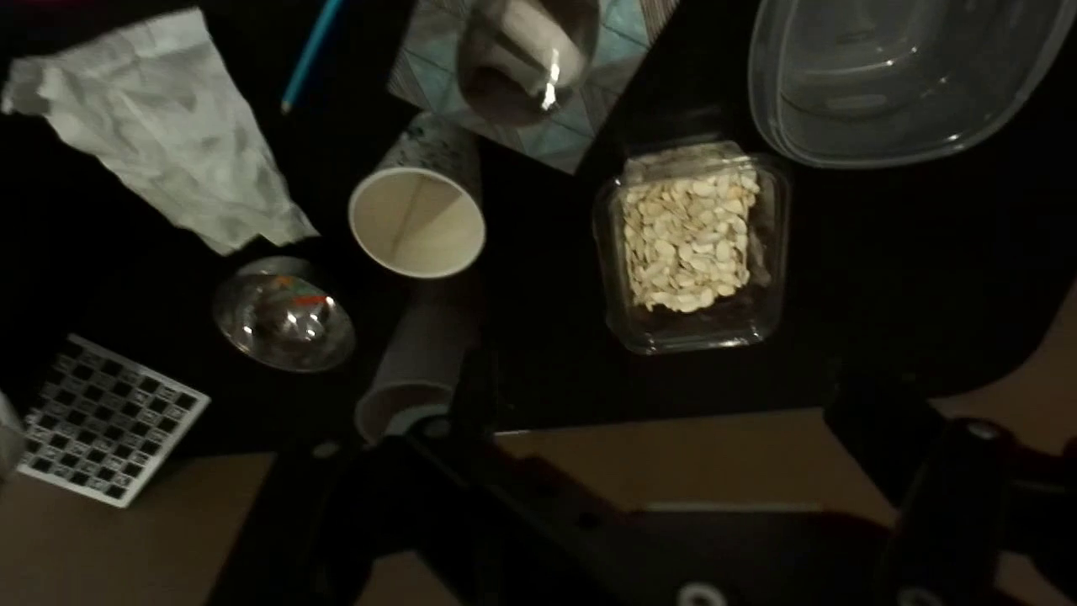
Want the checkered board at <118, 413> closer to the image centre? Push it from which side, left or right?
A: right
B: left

B

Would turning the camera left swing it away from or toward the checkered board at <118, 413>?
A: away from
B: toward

B

